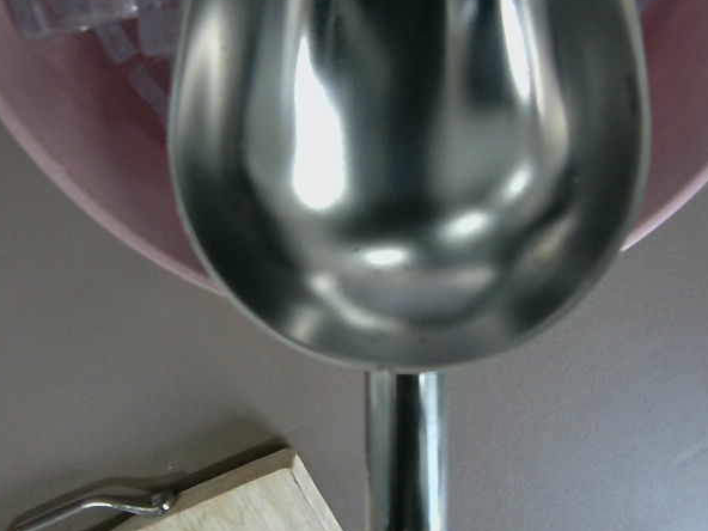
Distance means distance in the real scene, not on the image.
The straight-line distance between the spot at pixel <178, 78> and the spot at pixel <626, 413> is 24.5 centimeters.
Looking at the spot at pixel <626, 413> and the spot at pixel <693, 146>, what sits nearer the lens is the spot at pixel <693, 146>.
The actual distance between the spot at pixel <445, 84> and the spot at pixel <474, 69> is close to 0.7 centimeters.
The estimated depth of the spot at pixel <77, 468> from the camera is 25.9 centimeters.
The distance between the camera and the spot at pixel <445, 84> comes out to 11.7 centimeters.
From where the picture was taken, the spot at pixel <178, 78> is about 12.5 centimeters away.
The spot at pixel <474, 69> lies at roughly 11.8 centimeters from the camera.
